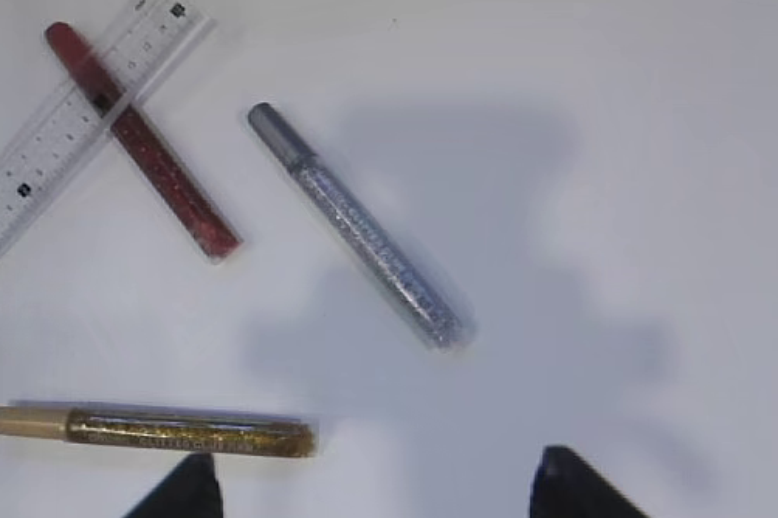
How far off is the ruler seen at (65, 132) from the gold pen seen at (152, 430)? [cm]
I get 13.4 centimetres.

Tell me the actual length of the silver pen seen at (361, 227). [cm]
13.0 centimetres.

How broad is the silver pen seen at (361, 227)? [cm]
About 1.5 centimetres.

